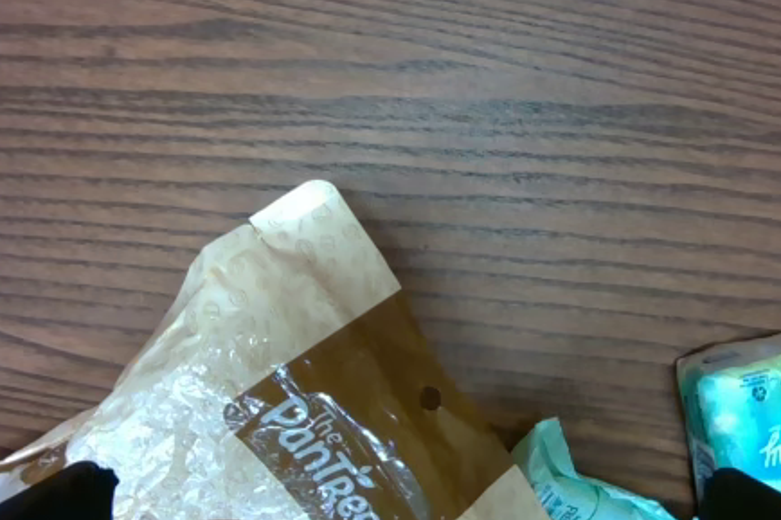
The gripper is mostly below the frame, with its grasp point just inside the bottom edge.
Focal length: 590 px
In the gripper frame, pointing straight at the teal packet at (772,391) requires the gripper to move down.
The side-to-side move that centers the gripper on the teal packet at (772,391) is 11 cm to the right.
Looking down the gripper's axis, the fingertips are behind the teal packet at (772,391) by 8 cm.
